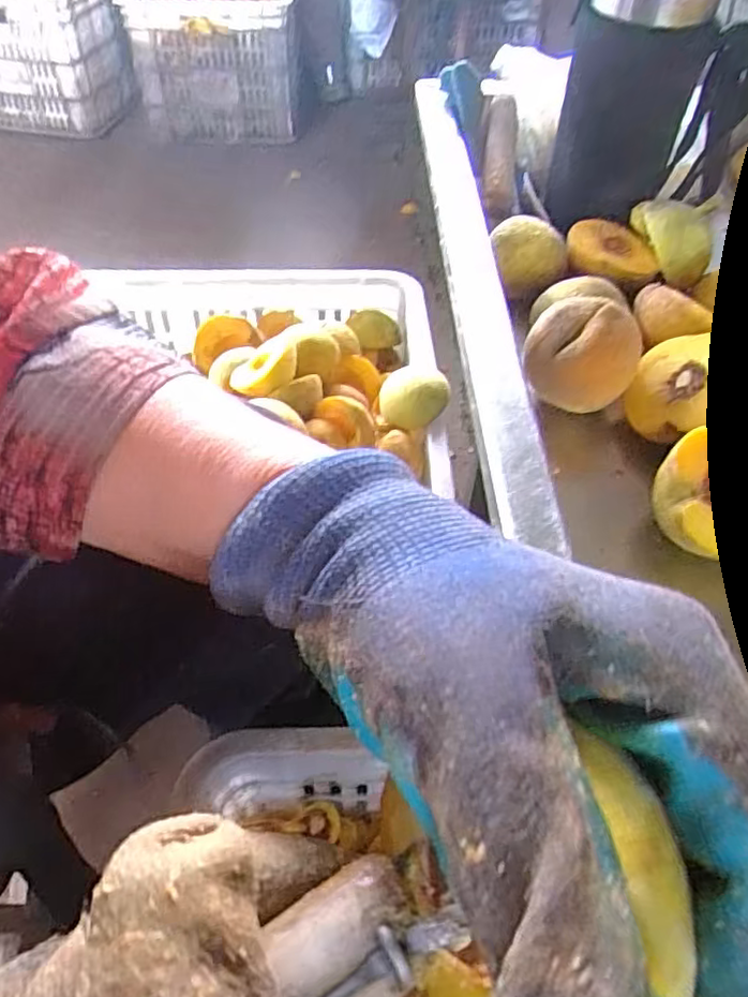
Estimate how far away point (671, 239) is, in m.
0.448
